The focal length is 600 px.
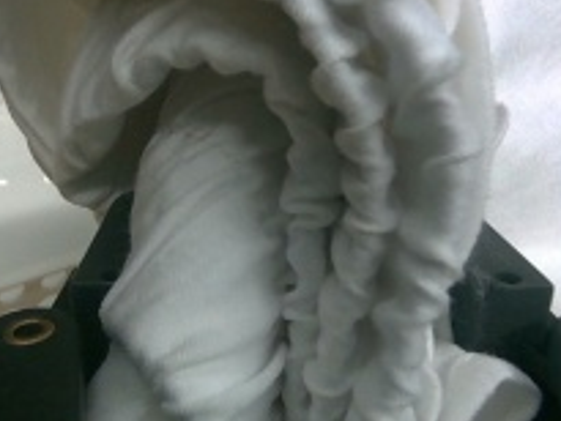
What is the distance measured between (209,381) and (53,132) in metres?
0.047

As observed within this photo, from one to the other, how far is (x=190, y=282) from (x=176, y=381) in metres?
0.012

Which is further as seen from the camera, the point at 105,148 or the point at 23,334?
the point at 105,148

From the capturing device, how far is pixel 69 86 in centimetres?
8.5

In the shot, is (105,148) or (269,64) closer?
(269,64)

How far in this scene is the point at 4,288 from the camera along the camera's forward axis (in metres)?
0.175

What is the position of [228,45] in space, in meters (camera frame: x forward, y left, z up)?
(0.069, 0.006, 0.019)

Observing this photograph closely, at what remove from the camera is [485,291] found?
0.244ft

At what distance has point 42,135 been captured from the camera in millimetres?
92

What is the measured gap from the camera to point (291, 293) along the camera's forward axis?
0.073 metres

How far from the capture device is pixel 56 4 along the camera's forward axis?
0.269 feet

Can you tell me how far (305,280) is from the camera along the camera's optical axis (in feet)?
0.237

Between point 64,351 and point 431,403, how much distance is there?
4.3cm

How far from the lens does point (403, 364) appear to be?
0.068 meters

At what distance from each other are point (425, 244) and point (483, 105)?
0.015 m

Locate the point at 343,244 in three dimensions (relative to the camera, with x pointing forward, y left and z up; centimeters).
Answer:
(6.8, -0.7, -0.4)

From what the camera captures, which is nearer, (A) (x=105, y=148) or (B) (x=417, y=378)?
(B) (x=417, y=378)

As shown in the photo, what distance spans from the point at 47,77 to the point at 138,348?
1.76 inches

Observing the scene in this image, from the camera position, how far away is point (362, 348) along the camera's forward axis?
70mm

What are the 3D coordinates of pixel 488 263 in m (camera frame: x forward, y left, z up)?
(0.079, -0.026, -0.007)
